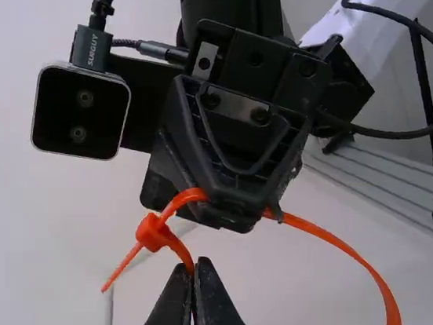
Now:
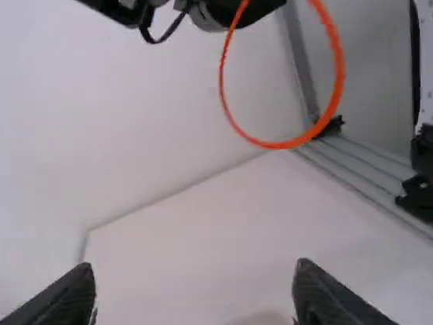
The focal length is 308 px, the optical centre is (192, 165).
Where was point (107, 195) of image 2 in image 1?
[125, 239]
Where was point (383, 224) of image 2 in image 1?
[423, 241]
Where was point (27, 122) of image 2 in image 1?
[36, 180]
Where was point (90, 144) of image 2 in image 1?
[102, 192]
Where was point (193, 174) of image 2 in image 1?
hidden
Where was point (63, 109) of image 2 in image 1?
[70, 161]
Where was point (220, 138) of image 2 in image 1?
hidden
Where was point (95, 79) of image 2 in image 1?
hidden
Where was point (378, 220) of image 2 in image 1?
[416, 238]
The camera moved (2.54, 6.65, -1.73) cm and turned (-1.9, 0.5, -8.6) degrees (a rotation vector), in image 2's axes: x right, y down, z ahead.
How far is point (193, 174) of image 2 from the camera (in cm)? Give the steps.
In image 1: hidden, so can't triangulate
Estimated depth ≈ 97.6 cm
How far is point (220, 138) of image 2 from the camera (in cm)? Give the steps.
In image 1: hidden, so can't triangulate
Estimated depth ≈ 94.5 cm
